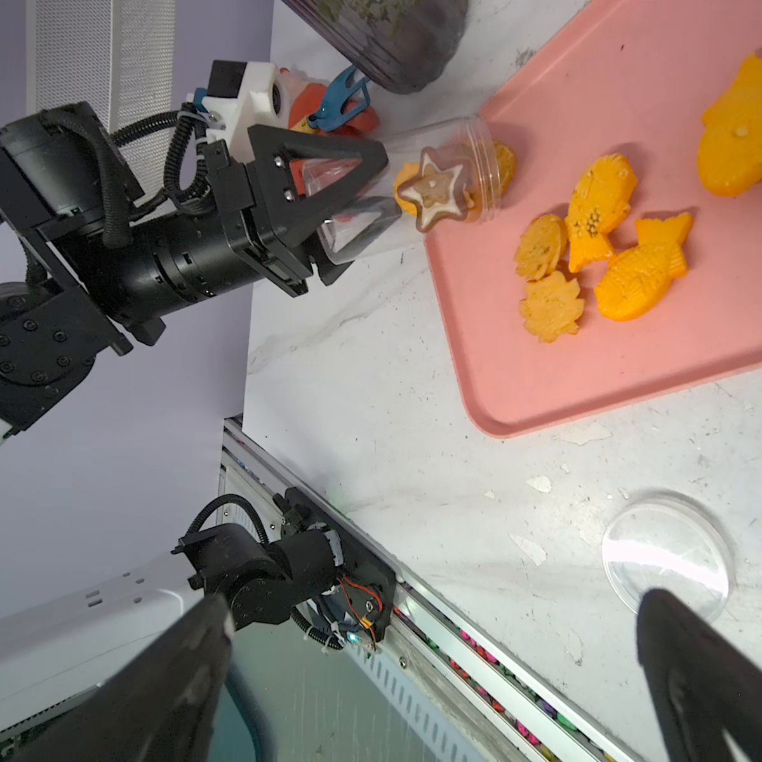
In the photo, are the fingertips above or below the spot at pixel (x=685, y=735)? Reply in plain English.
In the photo, the fingertips are above the spot at pixel (x=685, y=735).
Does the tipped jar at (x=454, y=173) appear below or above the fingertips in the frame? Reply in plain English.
The tipped jar at (x=454, y=173) appears above the fingertips in the frame.
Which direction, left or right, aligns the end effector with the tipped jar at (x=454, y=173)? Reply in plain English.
The side of the gripper that the tipped jar at (x=454, y=173) is on is the right.
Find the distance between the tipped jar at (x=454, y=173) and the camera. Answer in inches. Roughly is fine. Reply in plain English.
Relative to the camera, the tipped jar at (x=454, y=173) sits at a depth of 11 inches.
